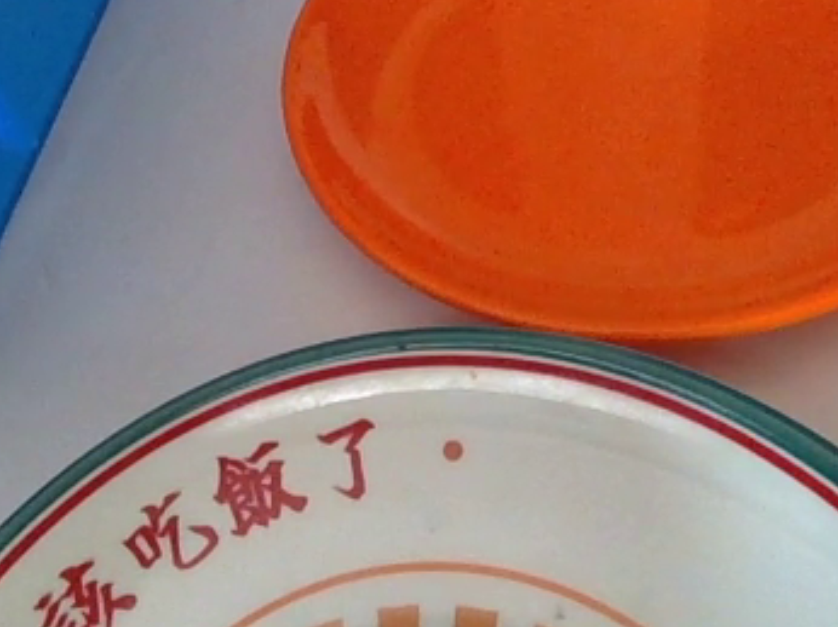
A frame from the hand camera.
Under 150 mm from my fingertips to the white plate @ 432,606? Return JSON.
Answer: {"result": true}
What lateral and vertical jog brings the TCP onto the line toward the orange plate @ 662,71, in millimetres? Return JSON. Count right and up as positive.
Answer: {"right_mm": 54, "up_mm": 7}
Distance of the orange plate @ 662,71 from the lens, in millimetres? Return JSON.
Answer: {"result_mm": 209}
